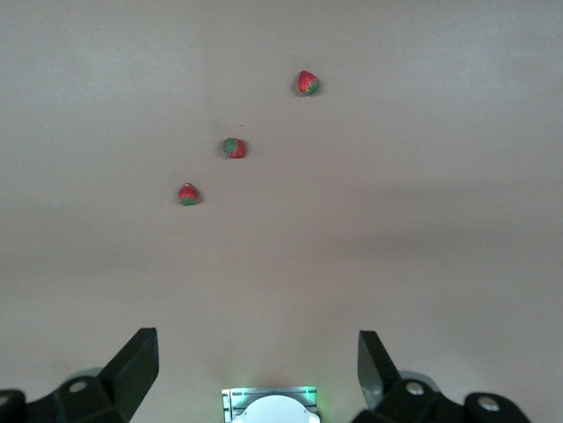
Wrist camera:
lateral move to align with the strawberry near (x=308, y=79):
5.1cm to the right
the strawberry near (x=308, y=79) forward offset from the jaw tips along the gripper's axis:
37.5cm
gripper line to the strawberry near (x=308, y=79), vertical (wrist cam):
21.8cm up
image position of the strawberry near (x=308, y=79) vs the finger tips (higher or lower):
higher
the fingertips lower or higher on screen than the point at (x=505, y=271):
lower
